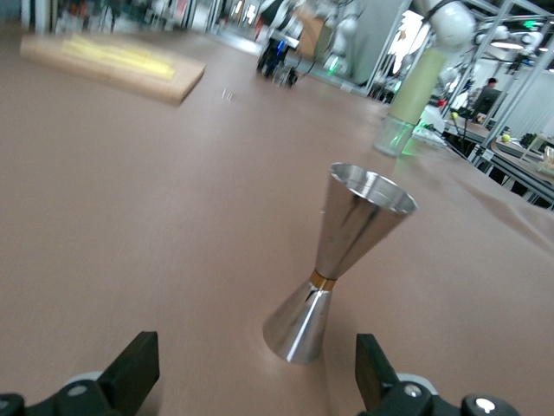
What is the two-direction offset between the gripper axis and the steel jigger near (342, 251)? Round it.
right 4 cm, then up 4 cm
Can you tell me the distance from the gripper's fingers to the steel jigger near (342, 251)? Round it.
6 cm
